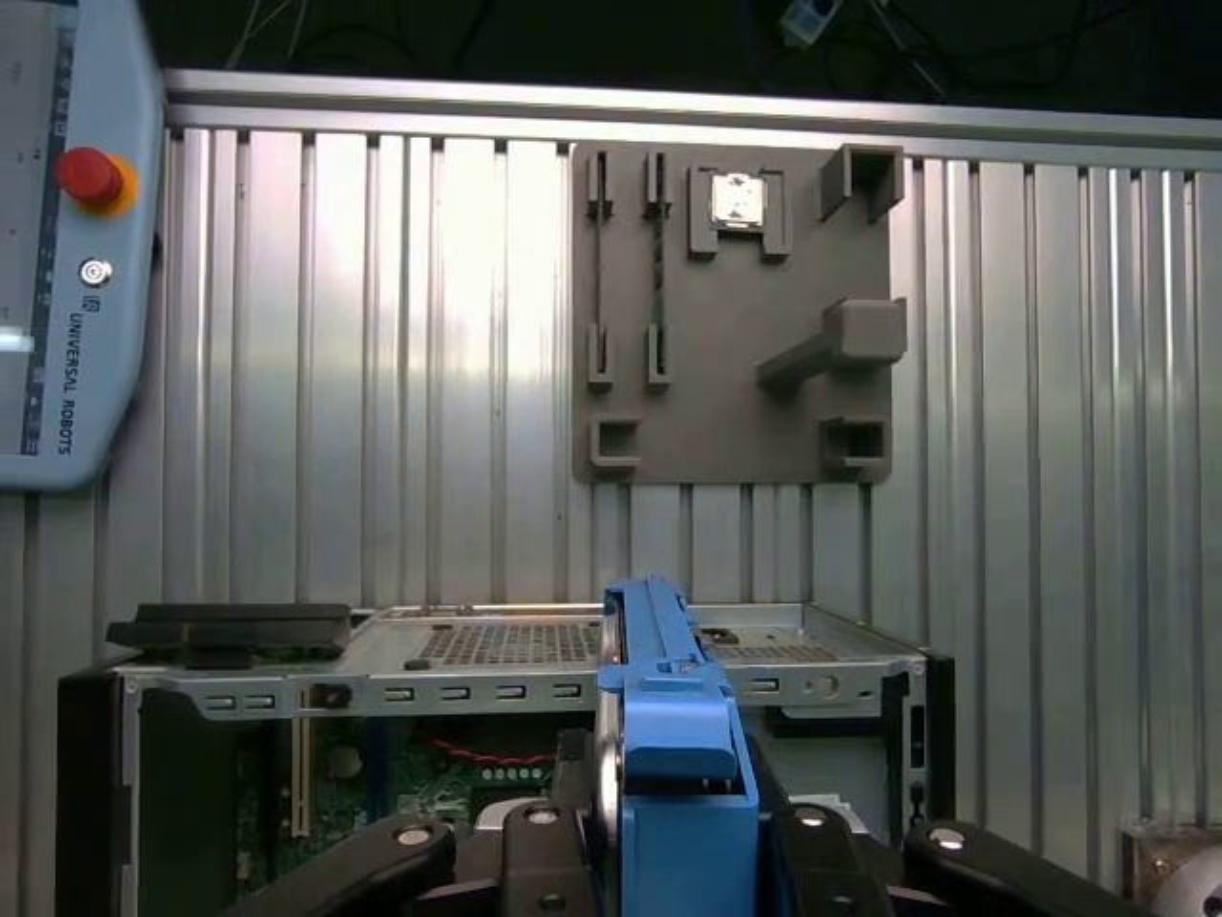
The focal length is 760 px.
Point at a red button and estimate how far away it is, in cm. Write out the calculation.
Location: (90, 180)
Edges: (71, 195), (108, 158)
Apparent size = √((108 - 71)² + (195 - 158)²) = 52 px
Real size ≈ 2.8 cm
Depth = focal length · real size / apparent size = 760 · 2.8 / 52 = 40.9 cm
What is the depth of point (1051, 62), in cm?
140.2
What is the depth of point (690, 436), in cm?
47.9
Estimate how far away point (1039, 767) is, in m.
0.500
